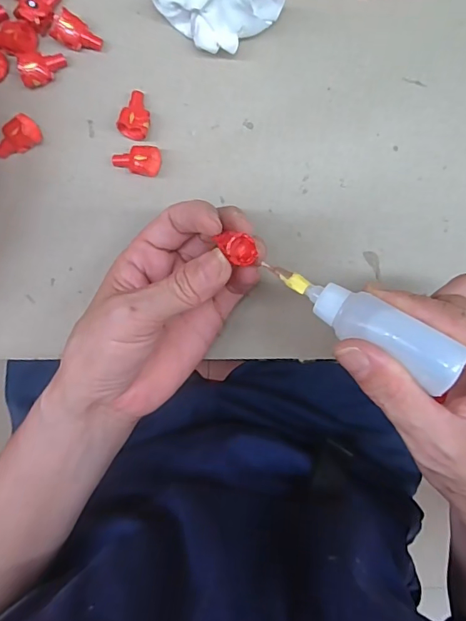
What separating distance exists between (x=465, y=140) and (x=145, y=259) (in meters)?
0.208

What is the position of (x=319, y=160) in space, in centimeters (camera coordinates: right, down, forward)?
(5.3, -9.2, 26.8)

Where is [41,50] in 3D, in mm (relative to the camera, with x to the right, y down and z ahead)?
(-107, -148, 256)

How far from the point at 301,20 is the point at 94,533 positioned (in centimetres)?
34.4

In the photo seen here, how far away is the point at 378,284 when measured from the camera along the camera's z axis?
27.8 cm

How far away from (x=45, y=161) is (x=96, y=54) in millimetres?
69

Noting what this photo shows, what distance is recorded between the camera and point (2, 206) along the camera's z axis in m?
0.272

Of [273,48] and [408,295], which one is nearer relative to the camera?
[408,295]

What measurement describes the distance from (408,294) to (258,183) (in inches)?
4.80

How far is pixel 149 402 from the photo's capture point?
0.243 m

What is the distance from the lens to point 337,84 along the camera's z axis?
0.858 feet

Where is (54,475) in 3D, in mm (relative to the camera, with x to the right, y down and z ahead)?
(-92, 85, 254)

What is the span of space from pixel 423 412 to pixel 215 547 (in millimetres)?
153

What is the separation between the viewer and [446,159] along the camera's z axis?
26.8cm

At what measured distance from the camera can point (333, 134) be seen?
26.6 centimetres

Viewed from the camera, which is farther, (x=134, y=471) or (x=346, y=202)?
(x=134, y=471)

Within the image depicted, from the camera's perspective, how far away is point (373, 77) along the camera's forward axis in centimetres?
26.0

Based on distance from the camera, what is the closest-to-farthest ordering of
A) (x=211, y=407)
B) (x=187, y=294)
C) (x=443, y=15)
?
(x=187, y=294), (x=443, y=15), (x=211, y=407)

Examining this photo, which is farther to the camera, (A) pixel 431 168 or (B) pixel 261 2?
(A) pixel 431 168

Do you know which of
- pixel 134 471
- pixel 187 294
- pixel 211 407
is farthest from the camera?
pixel 211 407

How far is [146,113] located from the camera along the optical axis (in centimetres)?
25.5

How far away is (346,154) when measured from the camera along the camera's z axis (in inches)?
10.54

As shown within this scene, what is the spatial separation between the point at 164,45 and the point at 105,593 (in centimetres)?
29.5
